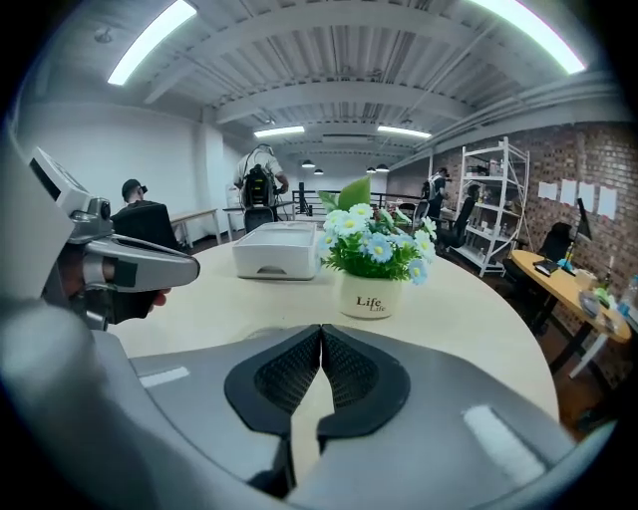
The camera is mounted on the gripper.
What's the z-distance of pixel (359, 116) from the camera?
(A) 5.01 m
(B) 2.95 m
B
Compare pixel (292, 165) with pixel (424, 250): which one is closer to the camera?
(A) pixel (292, 165)
(B) pixel (424, 250)
B
Would you say pixel (260, 300) is behind pixel (370, 135), depth-wise, from the camera's view?
(A) Yes
(B) No
B
Estimate the camera's range to pixel (254, 245).
(A) 0.22 m
(B) 0.32 m
(C) 0.46 m
(D) 0.67 m
B
